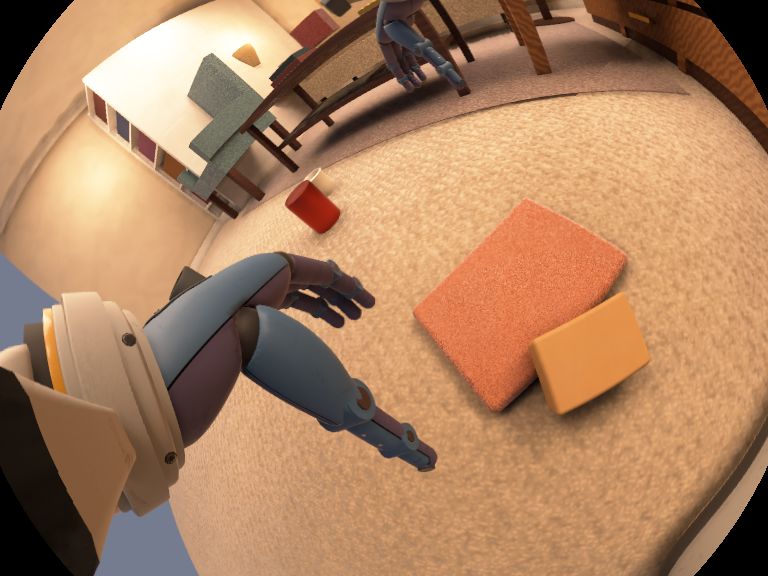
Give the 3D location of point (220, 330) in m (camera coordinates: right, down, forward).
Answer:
(-0.049, 0.013, 0.065)

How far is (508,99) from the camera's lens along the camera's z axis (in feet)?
1.926

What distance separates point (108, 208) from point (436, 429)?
3.224 meters

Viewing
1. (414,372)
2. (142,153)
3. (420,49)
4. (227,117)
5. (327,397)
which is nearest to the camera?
(327,397)

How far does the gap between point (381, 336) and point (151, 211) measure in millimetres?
2939

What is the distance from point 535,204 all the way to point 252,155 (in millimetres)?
2576

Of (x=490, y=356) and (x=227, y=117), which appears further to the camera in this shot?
(x=227, y=117)

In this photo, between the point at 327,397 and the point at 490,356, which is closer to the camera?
the point at 327,397

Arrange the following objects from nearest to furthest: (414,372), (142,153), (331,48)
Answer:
(414,372)
(331,48)
(142,153)

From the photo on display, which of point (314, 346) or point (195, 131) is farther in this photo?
point (195, 131)

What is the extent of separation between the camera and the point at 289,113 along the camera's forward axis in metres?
2.310

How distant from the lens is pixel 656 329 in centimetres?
19.3

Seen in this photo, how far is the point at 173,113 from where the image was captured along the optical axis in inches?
52.42

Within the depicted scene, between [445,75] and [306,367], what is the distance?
13.56 inches

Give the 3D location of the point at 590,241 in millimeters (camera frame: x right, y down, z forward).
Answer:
(302, -68, 283)

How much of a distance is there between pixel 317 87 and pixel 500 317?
2.687 metres

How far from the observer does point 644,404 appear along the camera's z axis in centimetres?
16.8

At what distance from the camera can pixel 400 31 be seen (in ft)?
0.646

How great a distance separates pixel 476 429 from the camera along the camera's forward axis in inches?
11.42

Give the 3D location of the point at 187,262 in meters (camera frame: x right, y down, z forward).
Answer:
(-2.146, -0.279, 2.202)

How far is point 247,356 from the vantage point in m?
0.075

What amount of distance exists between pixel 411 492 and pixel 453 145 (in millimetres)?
795

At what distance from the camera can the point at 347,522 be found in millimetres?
300
